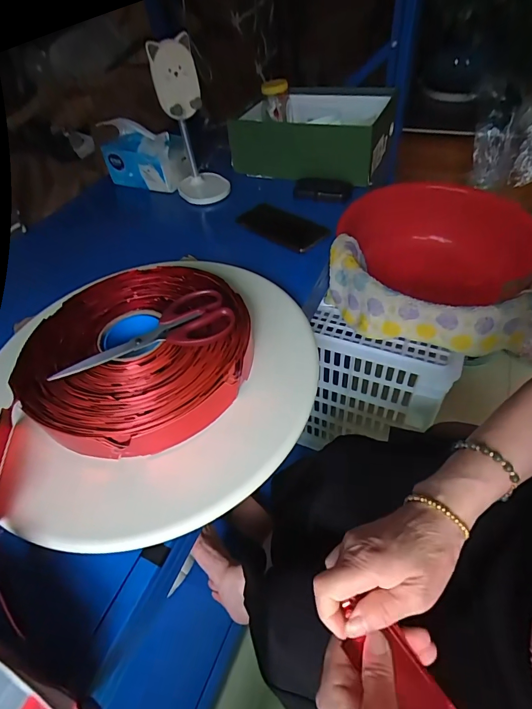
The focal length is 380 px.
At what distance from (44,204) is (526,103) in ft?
4.612

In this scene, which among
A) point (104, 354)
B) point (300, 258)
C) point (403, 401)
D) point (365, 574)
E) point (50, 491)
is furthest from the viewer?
point (403, 401)

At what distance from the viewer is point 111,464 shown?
37.6 cm

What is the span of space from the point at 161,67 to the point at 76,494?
68.6 centimetres

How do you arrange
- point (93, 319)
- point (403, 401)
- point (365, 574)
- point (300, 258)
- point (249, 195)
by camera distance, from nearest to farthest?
point (365, 574)
point (93, 319)
point (300, 258)
point (403, 401)
point (249, 195)

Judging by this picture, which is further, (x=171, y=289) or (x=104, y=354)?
(x=171, y=289)

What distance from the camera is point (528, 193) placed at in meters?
1.147

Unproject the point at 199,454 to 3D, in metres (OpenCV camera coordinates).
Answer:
(-0.066, 0.099, 0.375)

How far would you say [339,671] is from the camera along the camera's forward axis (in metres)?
0.265

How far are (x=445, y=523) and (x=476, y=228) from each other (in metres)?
0.588

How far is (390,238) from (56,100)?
46.20 inches

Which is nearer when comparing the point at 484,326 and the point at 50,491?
the point at 50,491

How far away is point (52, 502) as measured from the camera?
0.351 m

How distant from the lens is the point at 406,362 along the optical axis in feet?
1.972

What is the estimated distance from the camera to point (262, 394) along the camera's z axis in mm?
425

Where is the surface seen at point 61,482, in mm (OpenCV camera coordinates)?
(-197, 123, 362)

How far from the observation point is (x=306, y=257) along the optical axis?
60.6cm

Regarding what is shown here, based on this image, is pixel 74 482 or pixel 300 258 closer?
pixel 74 482

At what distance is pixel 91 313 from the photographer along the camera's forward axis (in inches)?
18.76

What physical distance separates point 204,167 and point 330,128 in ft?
0.996

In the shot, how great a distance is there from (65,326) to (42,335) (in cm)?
2.6

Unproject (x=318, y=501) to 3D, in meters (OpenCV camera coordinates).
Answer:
(0.067, 0.189, 0.484)

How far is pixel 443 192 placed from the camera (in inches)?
27.03
